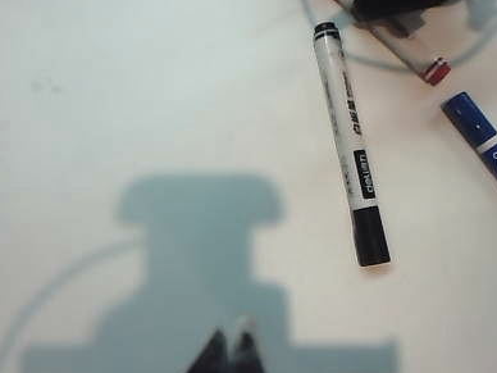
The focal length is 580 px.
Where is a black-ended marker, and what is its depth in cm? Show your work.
Position in the image: (369, 235)
Endpoints: (325, 23), (375, 264)
Apparent span = √((375 - 325)² + (264 - 23)²) = 246 px
Actual span ≈ 14.2 cm
Distance from the camera = focal length · actual span / apparent span = 580 · 14.2 / 246 = 33.5 cm
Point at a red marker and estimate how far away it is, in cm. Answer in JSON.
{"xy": [432, 68], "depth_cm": 34.5}
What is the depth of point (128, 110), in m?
0.350
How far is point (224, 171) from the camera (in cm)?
34.0
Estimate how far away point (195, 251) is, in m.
0.329
